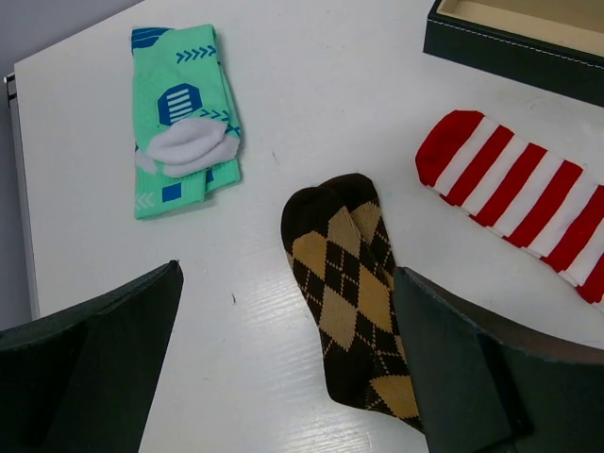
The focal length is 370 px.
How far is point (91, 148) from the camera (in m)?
0.430
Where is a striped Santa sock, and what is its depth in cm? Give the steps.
Position in the image: (533, 197)
Edges: (505, 238), (561, 159)
Apparent size = sqrt((561 - 505)^2 + (238 - 159)^2) = 97 px
Physical size: about 8.1 cm
Depth = focal length * physical size / apparent size = 370 * 8.1 / 97 = 30.9 cm
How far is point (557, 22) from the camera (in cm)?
33.1
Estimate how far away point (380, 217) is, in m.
0.331
